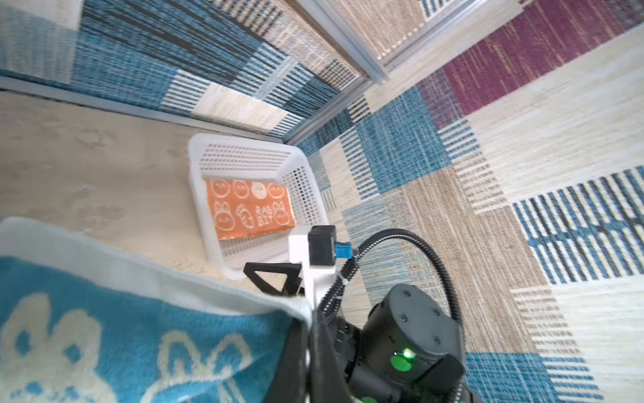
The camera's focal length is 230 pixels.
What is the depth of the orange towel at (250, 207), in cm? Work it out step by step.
Actual size ≈ 13.4 cm
Edges: (247, 181), (254, 236)
Apparent size = √((254 − 247)² + (236 − 181)²) = 55 px
Distance = focal length × actual size ÷ apparent size = 230 × 13.4 ÷ 55 = 56.0 cm
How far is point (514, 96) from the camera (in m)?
0.466
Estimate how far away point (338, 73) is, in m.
0.608
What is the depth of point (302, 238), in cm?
22.3
